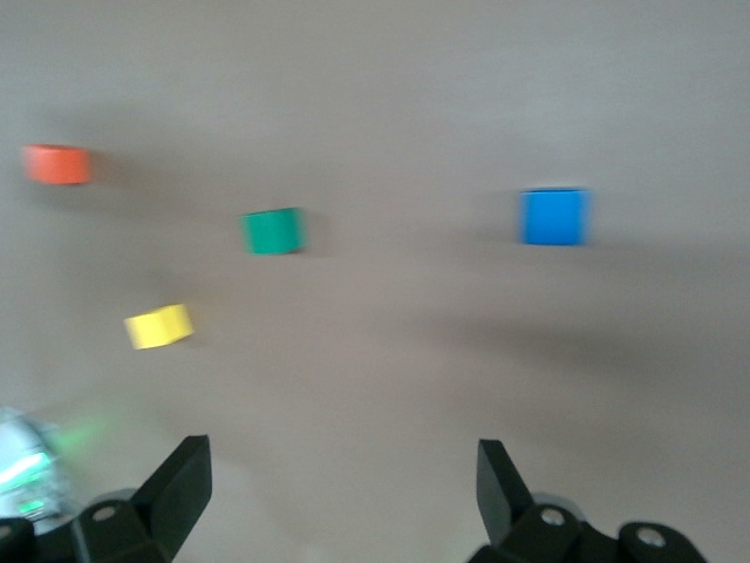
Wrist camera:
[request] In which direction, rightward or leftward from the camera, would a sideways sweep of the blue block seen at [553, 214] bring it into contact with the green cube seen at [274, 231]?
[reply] leftward
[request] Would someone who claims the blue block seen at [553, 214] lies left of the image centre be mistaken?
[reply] yes
